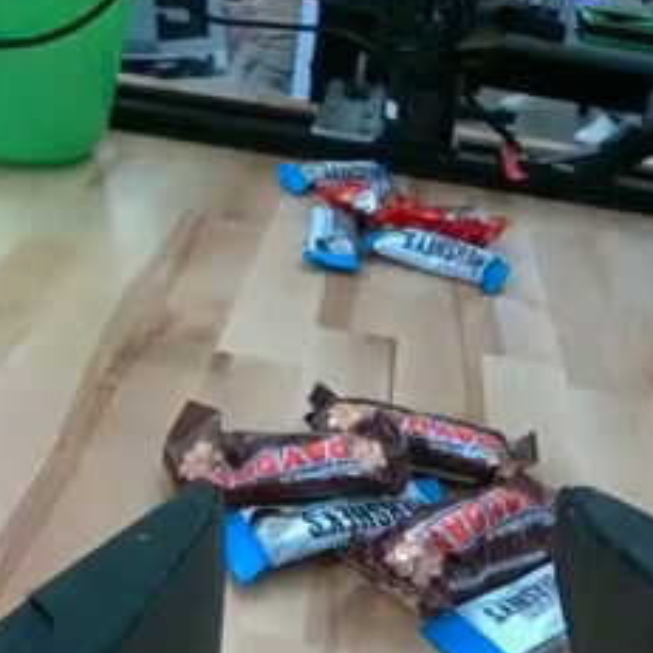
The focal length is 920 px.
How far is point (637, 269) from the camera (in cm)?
63.0
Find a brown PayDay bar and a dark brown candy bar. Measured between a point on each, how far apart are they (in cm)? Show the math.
Brown PayDay bar: pixel (462, 549), depth ≈ 30.8 cm
Dark brown candy bar: pixel (337, 465), depth ≈ 34.0 cm
Gap across the image ≈ 4.8 cm
Depth gap = 34.0 - 30.8 = 3.2 cm
Distance = √(gap across the image² + depth gap²) = √(4.8² + 3.2²) = 5.8 cm
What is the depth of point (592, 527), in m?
0.094
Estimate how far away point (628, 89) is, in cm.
105.7
